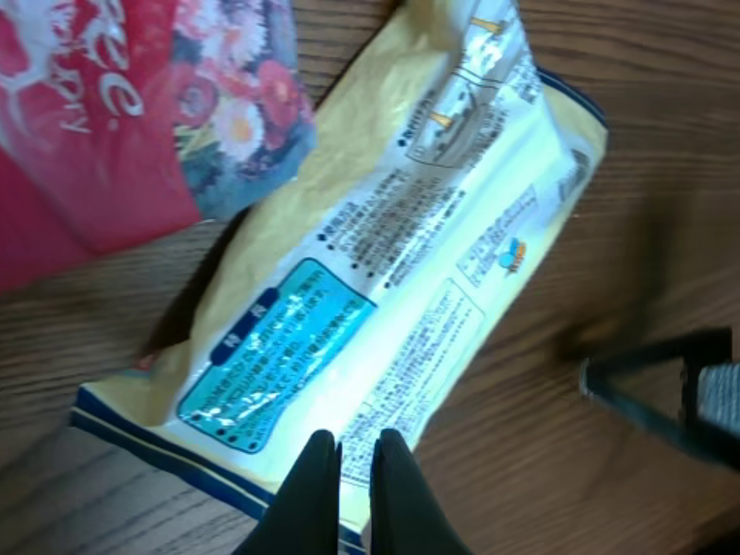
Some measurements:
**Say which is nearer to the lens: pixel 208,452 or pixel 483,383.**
Pixel 208,452.

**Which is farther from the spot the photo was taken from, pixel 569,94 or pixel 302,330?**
Pixel 569,94.

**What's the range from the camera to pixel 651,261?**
27.9 centimeters.

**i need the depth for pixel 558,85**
21.4 centimeters.

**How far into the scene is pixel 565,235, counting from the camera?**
24.9 centimeters.

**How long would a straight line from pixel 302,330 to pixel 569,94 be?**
15.2 centimeters.

